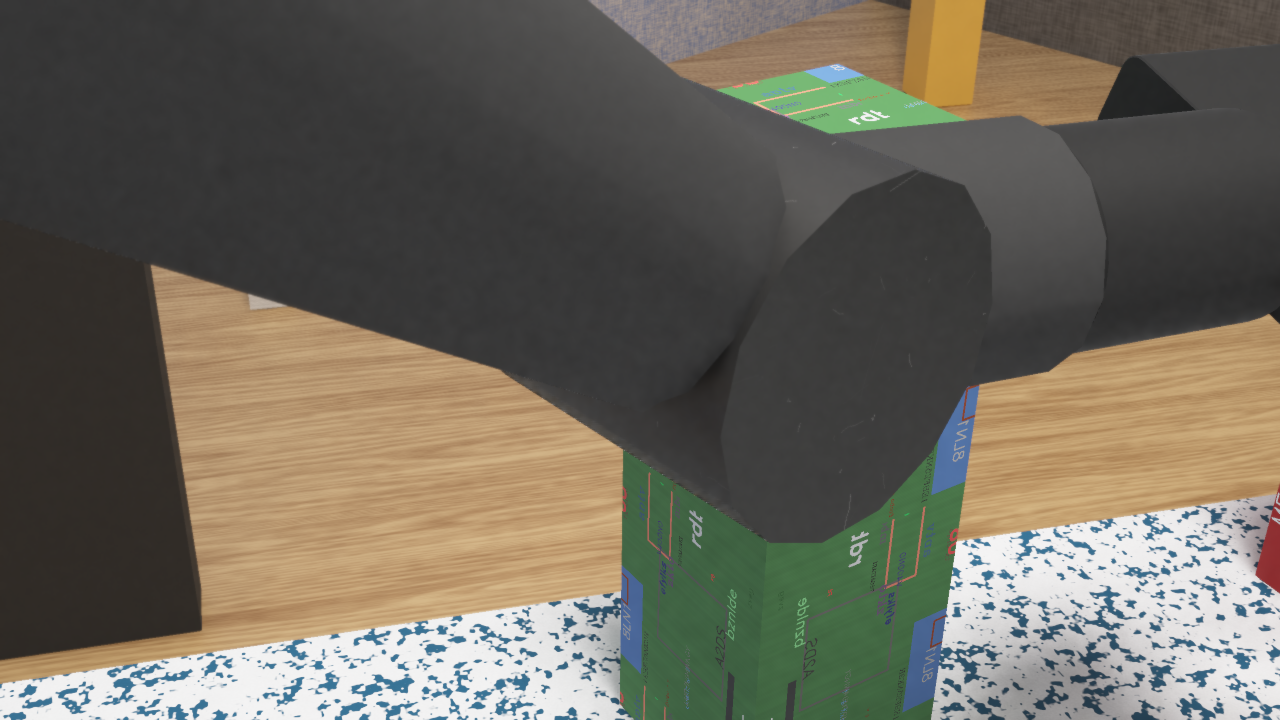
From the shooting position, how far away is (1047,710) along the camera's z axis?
49.6 cm

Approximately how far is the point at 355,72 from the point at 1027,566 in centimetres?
46.6

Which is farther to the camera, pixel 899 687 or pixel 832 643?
pixel 899 687

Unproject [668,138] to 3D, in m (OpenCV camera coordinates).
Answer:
(0.004, -0.029, 0.200)

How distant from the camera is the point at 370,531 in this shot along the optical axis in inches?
80.97

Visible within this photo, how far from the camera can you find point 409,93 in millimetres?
148

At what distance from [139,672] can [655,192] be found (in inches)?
14.63

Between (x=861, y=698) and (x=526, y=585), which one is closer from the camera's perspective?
(x=861, y=698)

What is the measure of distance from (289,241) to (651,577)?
313 mm

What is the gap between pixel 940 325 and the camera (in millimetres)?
272

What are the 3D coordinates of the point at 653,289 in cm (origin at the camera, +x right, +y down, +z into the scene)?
(0.2, -1.0, 20.7)

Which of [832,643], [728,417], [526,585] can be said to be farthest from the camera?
[526,585]

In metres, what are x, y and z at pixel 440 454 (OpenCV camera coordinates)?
(-0.289, 0.137, 2.223)

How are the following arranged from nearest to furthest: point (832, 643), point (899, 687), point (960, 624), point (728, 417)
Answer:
point (728, 417)
point (832, 643)
point (899, 687)
point (960, 624)

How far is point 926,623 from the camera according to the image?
449 millimetres

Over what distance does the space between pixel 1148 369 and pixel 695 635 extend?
2.187 m

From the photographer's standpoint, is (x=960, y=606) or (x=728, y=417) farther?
(x=960, y=606)

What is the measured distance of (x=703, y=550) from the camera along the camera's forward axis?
1.383ft

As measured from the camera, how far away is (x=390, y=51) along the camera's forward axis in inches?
5.62

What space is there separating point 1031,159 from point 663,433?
9.3cm

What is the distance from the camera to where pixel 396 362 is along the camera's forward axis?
2453 mm

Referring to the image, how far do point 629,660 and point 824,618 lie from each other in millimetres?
84

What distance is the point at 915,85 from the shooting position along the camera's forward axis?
352.6 centimetres
